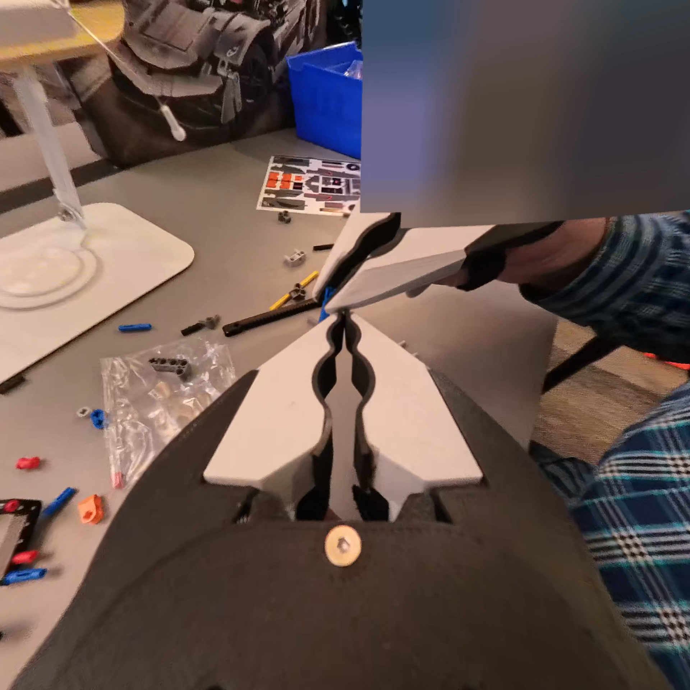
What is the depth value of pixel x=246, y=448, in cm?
About 7.0 cm from the camera.
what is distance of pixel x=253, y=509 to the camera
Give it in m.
Its depth is about 0.058 m.
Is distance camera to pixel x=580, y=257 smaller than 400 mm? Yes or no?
yes
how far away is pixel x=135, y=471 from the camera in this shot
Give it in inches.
Roughly 7.4 in.
